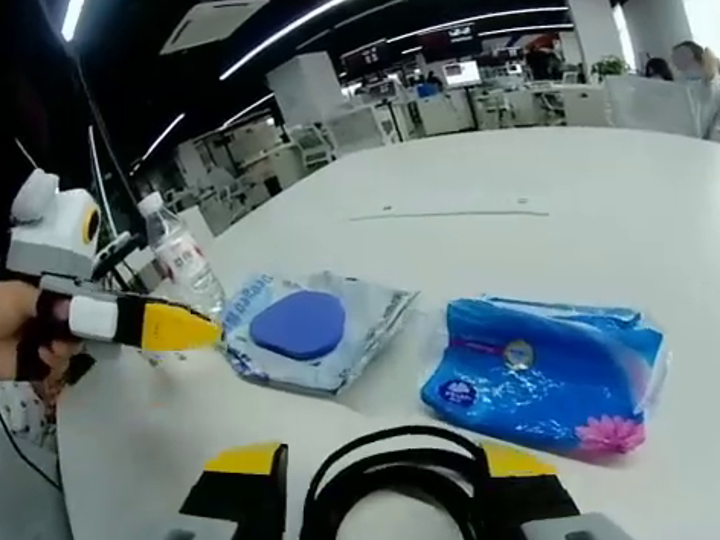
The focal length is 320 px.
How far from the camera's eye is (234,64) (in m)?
4.32

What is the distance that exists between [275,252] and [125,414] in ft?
1.07

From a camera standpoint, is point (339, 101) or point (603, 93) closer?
point (603, 93)

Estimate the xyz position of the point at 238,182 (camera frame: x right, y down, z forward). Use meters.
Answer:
(-1.906, -1.416, 4.698)

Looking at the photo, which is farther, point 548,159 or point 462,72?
point 462,72

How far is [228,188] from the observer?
182.66 inches

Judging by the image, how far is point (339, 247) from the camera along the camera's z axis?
0.42m

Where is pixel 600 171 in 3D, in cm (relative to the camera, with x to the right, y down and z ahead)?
(37.1, -16.8, 38.4)

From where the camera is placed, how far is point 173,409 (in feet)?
0.83

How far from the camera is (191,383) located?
0.914 ft

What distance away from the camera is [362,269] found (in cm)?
35.0

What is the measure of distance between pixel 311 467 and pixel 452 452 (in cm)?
8.5

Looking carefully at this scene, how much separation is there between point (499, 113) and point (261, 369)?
4132 mm

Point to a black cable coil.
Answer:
(392, 530)

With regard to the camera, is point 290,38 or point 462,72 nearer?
point 462,72

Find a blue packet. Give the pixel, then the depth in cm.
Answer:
(545,371), 15.4 cm

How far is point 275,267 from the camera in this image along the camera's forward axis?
0.45 metres

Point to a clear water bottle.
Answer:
(180, 264)

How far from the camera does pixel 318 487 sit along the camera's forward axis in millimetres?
149

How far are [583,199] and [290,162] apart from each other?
13.925ft
